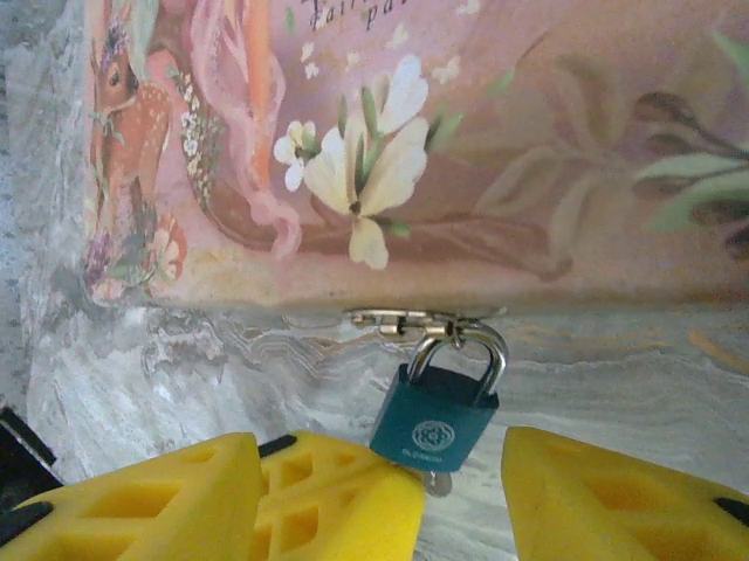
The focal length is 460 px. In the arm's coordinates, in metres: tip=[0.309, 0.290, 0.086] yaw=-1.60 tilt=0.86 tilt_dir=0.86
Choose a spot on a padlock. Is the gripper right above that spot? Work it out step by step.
Padlock: at (434, 418)
Where the gripper would land: (433, 433)
Error right in the image ~ 0.001 m
Error up in the image ~ 0.003 m
Image right, in the arm's axes = (cos(yaw), sin(yaw)) = (cos(-1.60), sin(-1.60)) = (-0.029, -1.000)
Image up, in the arm's axes = (-sin(yaw), cos(yaw)) = (1.000, -0.029)
Move = error right * image right + error up * image up = 0.001 * (-0.029, -1.000) + 0.003 * (1.000, -0.029) = (0.003, -0.001) m
Goal = tip + move = (0.309, 0.290) + (0.003, -0.001) = (0.312, 0.289) m
Distance to move = sqrt(0.003**2 + (-0.001)**2) = 0.003 m
Lined up (within 0.02 m)? 0.003 < 0.02, so yes
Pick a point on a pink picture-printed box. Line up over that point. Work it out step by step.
Pink picture-printed box: at (468, 152)
Where the gripper would land: (433, 433)
Error right in the image ~ 0.031 m
Error up in the image ~ 0.051 m
Image right, in the arm's axes = (cos(yaw), sin(yaw)) = (cos(-1.60), sin(-1.60)) = (-0.029, -1.000)
Image up, in the arm's axes = (-sin(yaw), cos(yaw)) = (1.000, -0.029)
Move = error right * image right + error up * image up = 0.031 * (-0.029, -1.000) + 0.051 * (1.000, -0.029) = (0.050, -0.032) m
Goal = tip + move = (0.309, 0.290) + (0.050, -0.032) = (0.359, 0.258) m
Distance to move = sqrt(0.050**2 + (-0.032)**2) = 0.059 m
Lined up before moving (within 0.02 m)? 0.059 >= 0.02, so no
